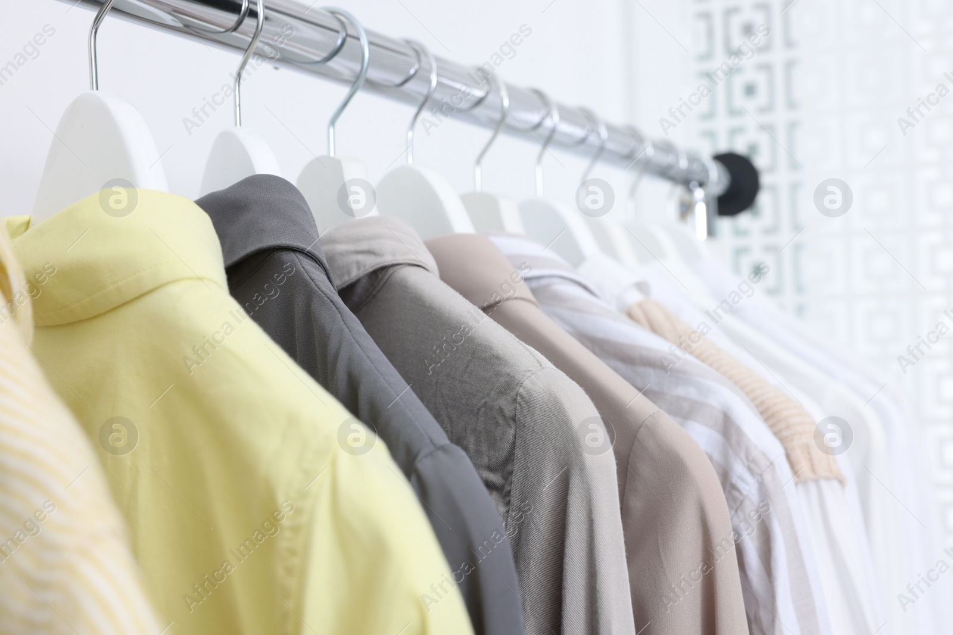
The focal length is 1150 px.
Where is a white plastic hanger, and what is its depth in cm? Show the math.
Location: (336, 172)
Endpoints: (333, 225), (351, 14)
Apparent size = √((351 - 333)² + (225 - 14)²) = 212 px
Real size ≈ 11.6 cm
Distance from the camera = focal length · real size / apparent size = 1150 · 11.6 / 212 = 62.9 cm
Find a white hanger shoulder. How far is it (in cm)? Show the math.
Location: (96, 152)
Endpoints: (33, 203), (144, 120)
Apparent size = √((144 - 33)² + (203 - 120)²) = 139 px
Real size ≈ 6.6 cm
Distance from the camera = focal length · real size / apparent size = 1150 · 6.6 / 139 = 54.6 cm
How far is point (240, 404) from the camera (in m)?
0.43
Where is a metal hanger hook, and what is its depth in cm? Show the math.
Location: (360, 75)
Endpoints: (333, 155), (354, 16)
Apparent size = √((354 - 333)² + (155 - 16)²) = 141 px
Real size ≈ 8.1 cm
Distance from the camera = focal length · real size / apparent size = 1150 · 8.1 / 141 = 66.1 cm
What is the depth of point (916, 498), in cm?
76.3
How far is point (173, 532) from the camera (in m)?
0.46
